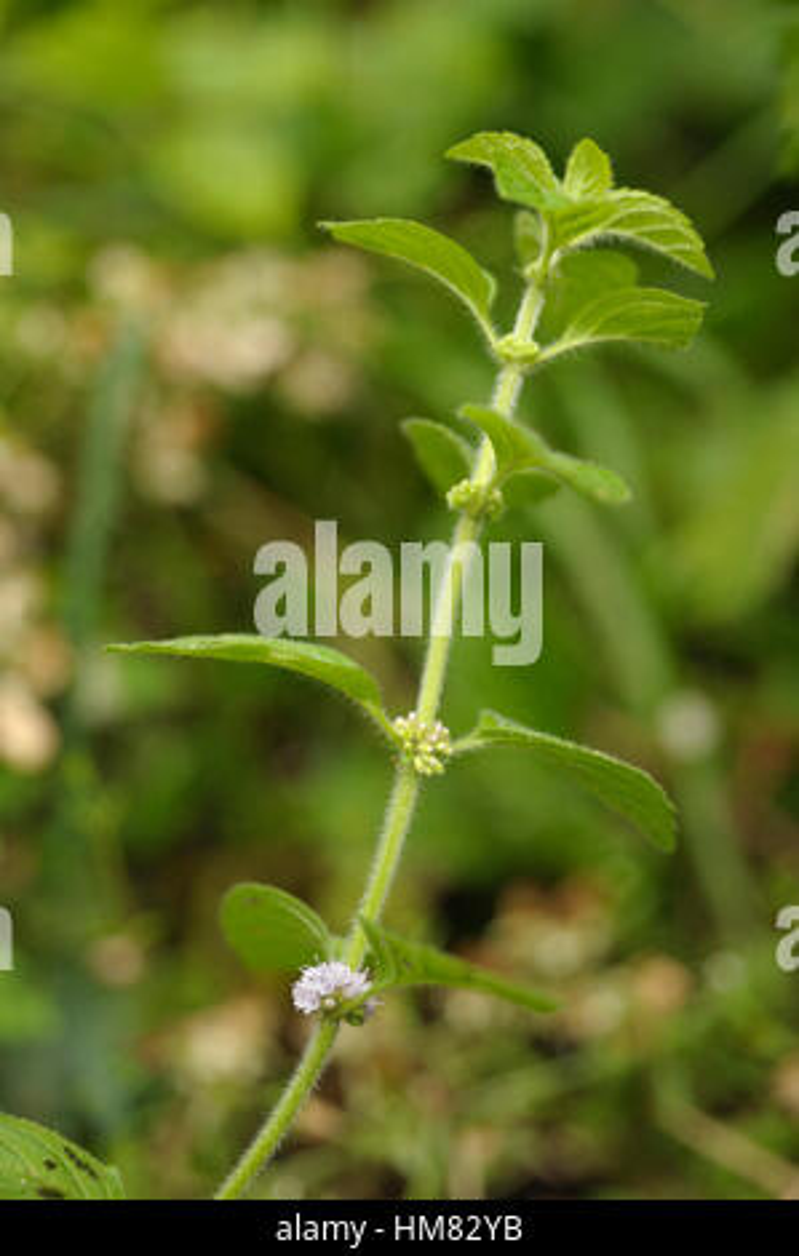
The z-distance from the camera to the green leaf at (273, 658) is 284 millimetres.
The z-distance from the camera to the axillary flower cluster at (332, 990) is 294 millimetres.
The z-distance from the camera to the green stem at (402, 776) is 305 millimetres.
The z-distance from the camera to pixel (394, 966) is 287 millimetres.
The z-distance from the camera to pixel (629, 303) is 301 millimetres.
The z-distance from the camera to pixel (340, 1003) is 295 millimetres.
